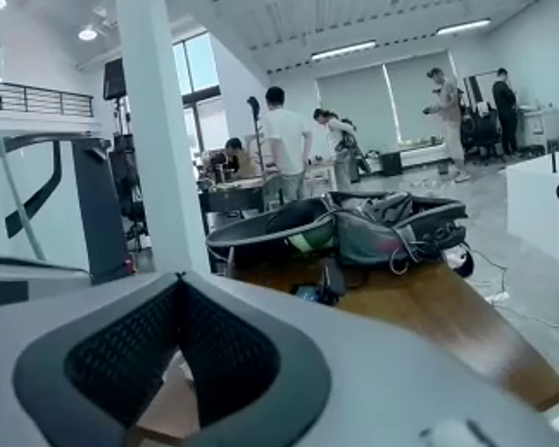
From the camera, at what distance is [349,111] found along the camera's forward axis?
4.621m

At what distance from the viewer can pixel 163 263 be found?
1.355 meters

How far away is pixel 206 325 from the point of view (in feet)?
0.311

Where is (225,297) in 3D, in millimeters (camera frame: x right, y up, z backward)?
(-17, -26, -90)

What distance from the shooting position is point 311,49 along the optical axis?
396.4 centimetres

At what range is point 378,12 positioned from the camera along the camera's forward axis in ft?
10.945

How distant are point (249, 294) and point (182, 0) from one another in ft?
8.786

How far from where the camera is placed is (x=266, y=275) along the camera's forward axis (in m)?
0.805

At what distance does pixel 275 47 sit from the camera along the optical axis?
3.950 meters

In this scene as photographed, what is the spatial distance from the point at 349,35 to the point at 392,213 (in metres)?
4.375

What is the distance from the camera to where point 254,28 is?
126.15 inches

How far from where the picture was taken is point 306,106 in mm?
4662

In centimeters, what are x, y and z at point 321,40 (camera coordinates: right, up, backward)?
(92.3, 296.0, -387.5)

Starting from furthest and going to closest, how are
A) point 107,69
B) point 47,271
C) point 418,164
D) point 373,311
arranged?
point 418,164 > point 107,69 > point 373,311 > point 47,271

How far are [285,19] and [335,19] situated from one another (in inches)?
33.65

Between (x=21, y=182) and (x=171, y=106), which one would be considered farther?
(x=171, y=106)

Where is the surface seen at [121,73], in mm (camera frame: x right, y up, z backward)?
(-1152, 1122, -1494)

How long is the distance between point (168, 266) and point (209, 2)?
2767 millimetres

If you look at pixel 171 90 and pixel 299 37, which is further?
pixel 299 37

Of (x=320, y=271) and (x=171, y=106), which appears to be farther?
(x=171, y=106)

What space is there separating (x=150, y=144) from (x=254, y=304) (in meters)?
1.314

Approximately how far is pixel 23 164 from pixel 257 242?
1.066 meters

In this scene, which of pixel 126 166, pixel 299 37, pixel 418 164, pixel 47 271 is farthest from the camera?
pixel 418 164
